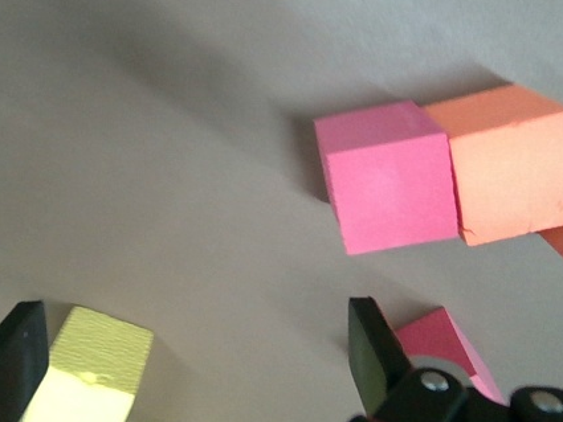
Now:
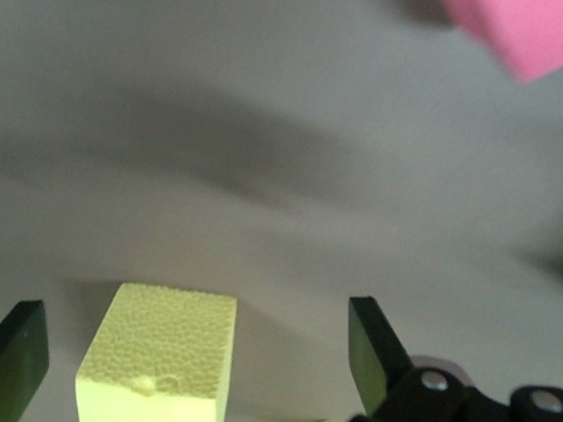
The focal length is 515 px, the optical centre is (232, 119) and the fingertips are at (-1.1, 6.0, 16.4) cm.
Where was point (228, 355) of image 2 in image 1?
[143, 369]
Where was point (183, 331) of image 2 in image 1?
[116, 348]
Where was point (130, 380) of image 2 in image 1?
[79, 373]
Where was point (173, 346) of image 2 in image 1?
[109, 356]
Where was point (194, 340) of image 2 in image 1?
[122, 355]
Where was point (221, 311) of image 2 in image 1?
[142, 339]
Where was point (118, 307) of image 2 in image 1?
[73, 322]
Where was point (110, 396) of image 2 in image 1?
[65, 380]
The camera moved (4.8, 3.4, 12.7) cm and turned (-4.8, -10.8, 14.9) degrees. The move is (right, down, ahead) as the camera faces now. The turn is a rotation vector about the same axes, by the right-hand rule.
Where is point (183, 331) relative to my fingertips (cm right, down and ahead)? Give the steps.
In image 1: (116, 348)
Lens distortion: small
With the camera's turn undone = (116, 348) rotated by (4.8, 10.8, -14.9) degrees = (270, 304)
Shift in x = 270 - 183 = 87 px
Pixels from centre = 270 - 232 = 38 px
Depth = (focal length × move right - pixels from centre × move ahead) / shift = (515 × 4.8 - 38 × 12.7) / 87 = (2472 - 482.6) / 87 = 1989.4 / 87 = 22.9 cm
Right of the camera = (x - centre x) × depth / focal length = (183 - 232) × 22.9 / 515 = -2.2 cm
Down from the camera = (y - centre y) × depth / focal length = (331 - 119) × 22.9 / 515 = 9.4 cm
From the fingertips = (right, down, depth) - fingertips = (-2.2, 9.4, 22.9) - (-1.1, 6.0, 16.4) = (-1.1, 3.4, 6.5) cm
Between the fingers? no
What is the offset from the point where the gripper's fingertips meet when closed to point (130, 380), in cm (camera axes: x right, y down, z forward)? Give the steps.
In image 1: (79, 373)
Lens distortion: small
With the camera's turn undone = (79, 373) rotated by (4.8, 10.8, -14.9) degrees = (243, 333)
Shift in x = 243 - 130 = 113 px
Pixels from centre = 243 - 232 = 11 px
Depth = (focal length × move right - pixels from centre × move ahead) / shift = (515 × 4.8 - 11 × 12.7) / 113 = (2472 - 139.7) / 113 = 2332.3 / 113 = 20.6 cm
Right of the camera ≈ -4.1 cm
Down from the camera ≈ 10.6 cm
From the fingertips = (right, down, depth) - fingertips = (-4.1, 10.6, 20.6) - (-1.1, 6.0, 16.4) = (-3.0, 4.6, 4.2) cm
Between the fingers? no
